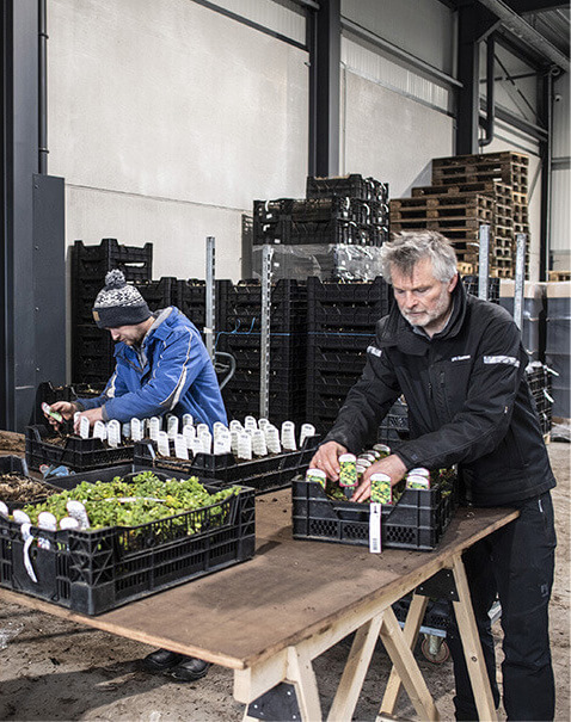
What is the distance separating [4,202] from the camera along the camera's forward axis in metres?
6.96

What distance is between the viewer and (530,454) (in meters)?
2.99

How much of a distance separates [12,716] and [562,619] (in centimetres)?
307

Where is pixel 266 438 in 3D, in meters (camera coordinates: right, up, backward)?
(-0.08, -0.34, -3.54)

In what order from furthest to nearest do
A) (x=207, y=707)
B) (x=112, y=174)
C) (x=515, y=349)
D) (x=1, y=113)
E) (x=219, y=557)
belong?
(x=112, y=174)
(x=1, y=113)
(x=207, y=707)
(x=515, y=349)
(x=219, y=557)

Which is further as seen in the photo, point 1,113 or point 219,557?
point 1,113

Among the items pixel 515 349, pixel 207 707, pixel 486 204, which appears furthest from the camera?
pixel 486 204

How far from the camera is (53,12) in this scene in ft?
24.8

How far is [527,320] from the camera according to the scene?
33.9ft

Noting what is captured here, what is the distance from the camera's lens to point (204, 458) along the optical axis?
314 cm

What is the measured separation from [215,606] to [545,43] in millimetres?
15211

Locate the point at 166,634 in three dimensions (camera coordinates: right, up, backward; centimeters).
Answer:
(-28, -65, -190)

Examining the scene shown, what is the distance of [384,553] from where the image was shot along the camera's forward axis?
2553 mm

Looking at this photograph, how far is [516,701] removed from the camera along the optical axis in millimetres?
2930

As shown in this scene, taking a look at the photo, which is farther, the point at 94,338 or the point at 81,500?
the point at 94,338

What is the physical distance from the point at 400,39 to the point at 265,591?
40.5ft

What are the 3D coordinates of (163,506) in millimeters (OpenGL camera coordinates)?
(-364, -433, -2373)

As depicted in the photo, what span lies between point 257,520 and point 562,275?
9915mm

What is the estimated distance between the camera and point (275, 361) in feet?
25.2

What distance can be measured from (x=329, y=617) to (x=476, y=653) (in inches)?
47.2

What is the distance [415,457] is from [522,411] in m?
0.55

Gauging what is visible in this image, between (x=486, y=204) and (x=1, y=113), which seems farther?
(x=486, y=204)

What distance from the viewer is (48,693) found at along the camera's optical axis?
379 centimetres
